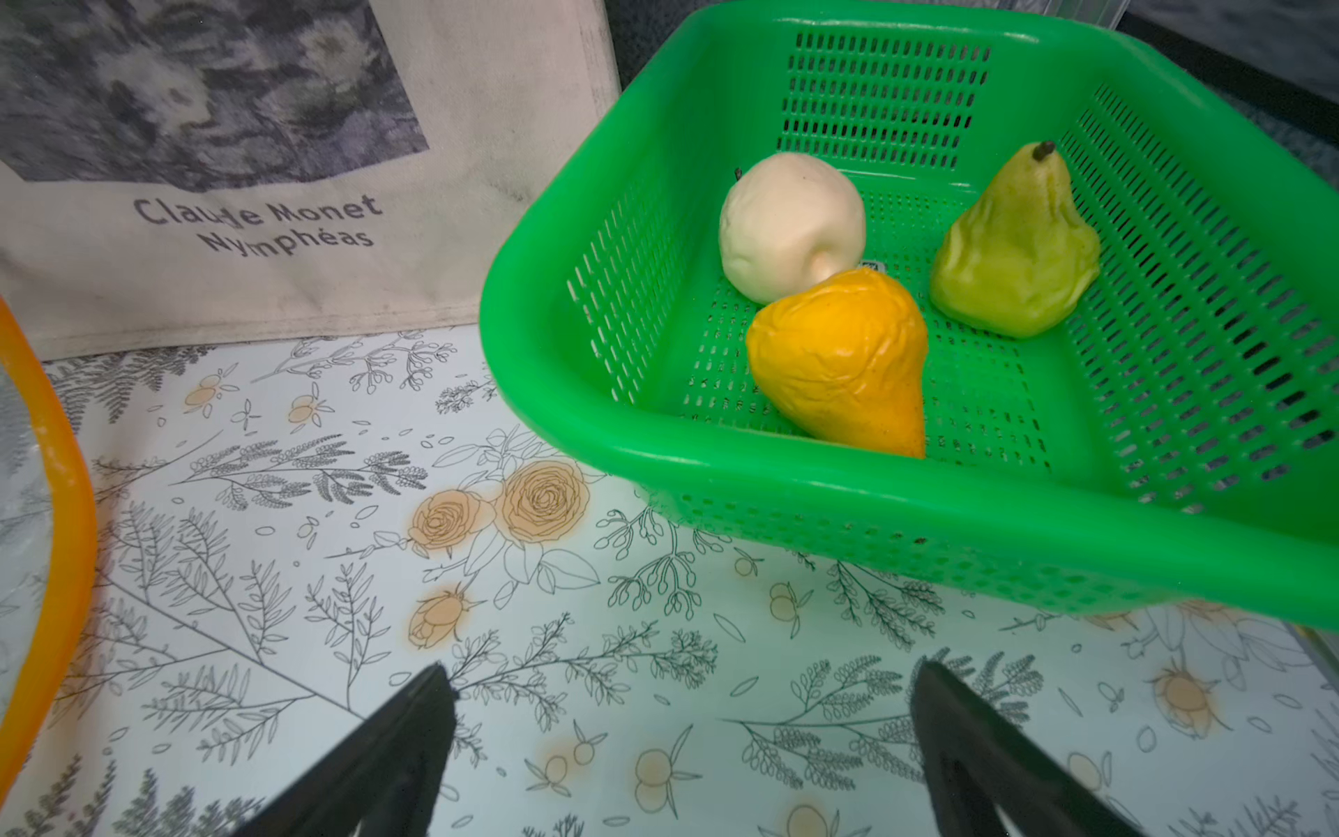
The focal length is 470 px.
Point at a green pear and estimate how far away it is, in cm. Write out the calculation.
Pixel: (1015, 263)
Edge pixels: (973, 205), (1079, 297)
Apparent span = √((1079 - 973)² + (297 - 205)²) = 140 px
Real span ≈ 6.5 cm
Depth = focal length × real span / apparent span = 470 × 6.5 / 140 = 21.8 cm
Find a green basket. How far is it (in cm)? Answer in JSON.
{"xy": [1127, 475], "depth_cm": 19.2}
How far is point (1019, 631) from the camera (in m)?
0.170
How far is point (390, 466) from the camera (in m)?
0.213
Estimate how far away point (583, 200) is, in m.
0.166
